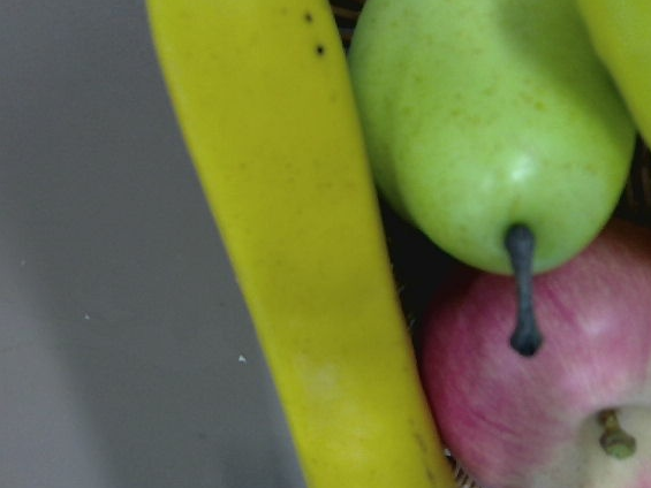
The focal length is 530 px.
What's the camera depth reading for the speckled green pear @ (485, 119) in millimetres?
89 mm.
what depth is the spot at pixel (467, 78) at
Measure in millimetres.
94 mm.
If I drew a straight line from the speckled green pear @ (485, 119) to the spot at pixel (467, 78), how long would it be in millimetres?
10 mm.
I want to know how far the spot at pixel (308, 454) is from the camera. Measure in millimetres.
133 mm.
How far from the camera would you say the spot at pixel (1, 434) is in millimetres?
238 mm.
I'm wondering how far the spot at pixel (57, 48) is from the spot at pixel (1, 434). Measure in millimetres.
175 mm.
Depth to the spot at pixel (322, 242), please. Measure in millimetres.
110 mm.
